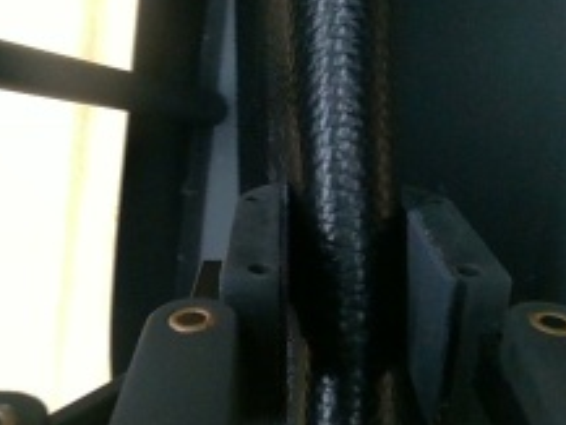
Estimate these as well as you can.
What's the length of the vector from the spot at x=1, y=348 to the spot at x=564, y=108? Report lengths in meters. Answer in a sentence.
The distance separating the spot at x=1, y=348 and the spot at x=564, y=108 is roughly 0.279 meters.
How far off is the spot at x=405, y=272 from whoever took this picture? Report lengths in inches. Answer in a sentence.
The spot at x=405, y=272 is at a depth of 3.7 inches.
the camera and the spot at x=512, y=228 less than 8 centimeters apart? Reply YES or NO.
NO
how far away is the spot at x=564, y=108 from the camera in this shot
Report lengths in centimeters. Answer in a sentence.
From where the picture was taken, the spot at x=564, y=108 is about 13.7 centimeters away.
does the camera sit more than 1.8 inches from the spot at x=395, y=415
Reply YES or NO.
YES
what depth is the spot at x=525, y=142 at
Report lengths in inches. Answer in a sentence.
Looking through the camera, the spot at x=525, y=142 is about 5.6 inches away.
